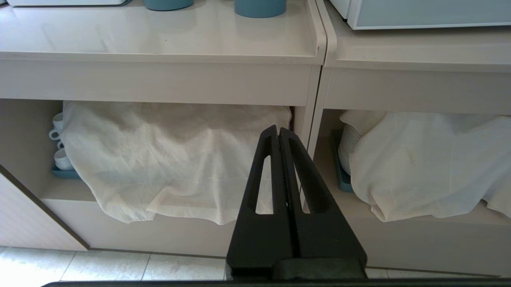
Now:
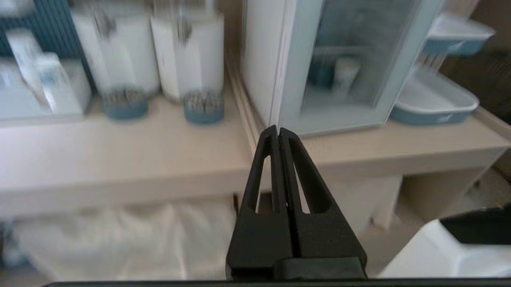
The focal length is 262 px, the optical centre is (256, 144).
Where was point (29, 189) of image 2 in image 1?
[40, 53]
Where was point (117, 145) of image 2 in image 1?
[148, 27]
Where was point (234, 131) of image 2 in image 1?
[297, 24]
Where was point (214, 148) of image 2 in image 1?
[265, 36]
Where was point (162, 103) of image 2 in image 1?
[212, 0]
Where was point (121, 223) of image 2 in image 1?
[156, 144]
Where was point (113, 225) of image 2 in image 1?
[149, 145]
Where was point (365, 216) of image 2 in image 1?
[473, 193]
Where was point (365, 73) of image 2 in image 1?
out of view
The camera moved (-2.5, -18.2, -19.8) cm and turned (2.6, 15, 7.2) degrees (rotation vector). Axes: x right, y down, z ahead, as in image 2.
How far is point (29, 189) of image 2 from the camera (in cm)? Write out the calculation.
In image 1: (40, 53)
Lens distortion: small
Without the rotation = (40, 53) rotated by (-2.6, -15, -7.2) degrees = (-120, 80)
Shift in x = -120 - 29 = -149 px
Pixels from centre = -120 - 256 = -376 px
Depth = (focal length * move right - pixels from centre * move ahead) / shift = (262 * (-2.5) - (-376) * (-19.8)) / (-149) = (-655 - 7444.8) / (-149) = -8099.8 / (-149) = 54.4 cm
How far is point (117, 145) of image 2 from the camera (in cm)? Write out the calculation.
In image 1: (148, 27)
Lens distortion: small
Without the rotation = (148, 27) rotated by (-2.6, -15, -7.2) degrees = (43, 44)
Shift in y = 44 - 145 = -101 px
Pixels from centre = 44 - 144 = -100 px
Depth = (focal length * move down - pixels from centre * move ahead) / shift = (262 * (-18.2) - (-100) * (-19.8)) / (-101) = (-4768.4 - 1980) / (-101) = -6748.4 / (-101) = 66.8 cm
